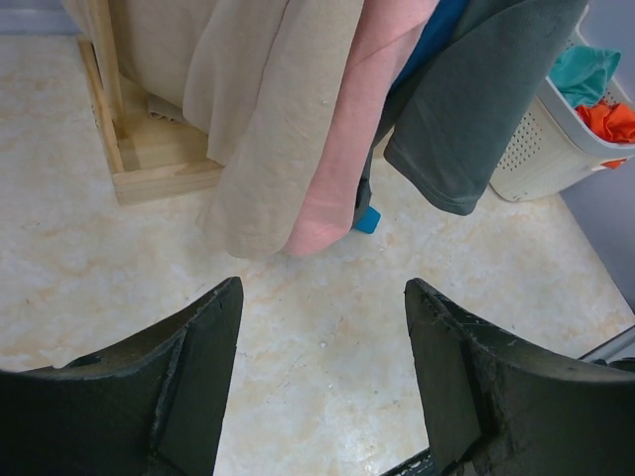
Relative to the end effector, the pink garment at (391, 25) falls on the right.
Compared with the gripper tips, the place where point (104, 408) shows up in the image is lower.
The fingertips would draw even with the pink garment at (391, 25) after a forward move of 13.4 cm.
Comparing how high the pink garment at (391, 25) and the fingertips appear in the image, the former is higher.
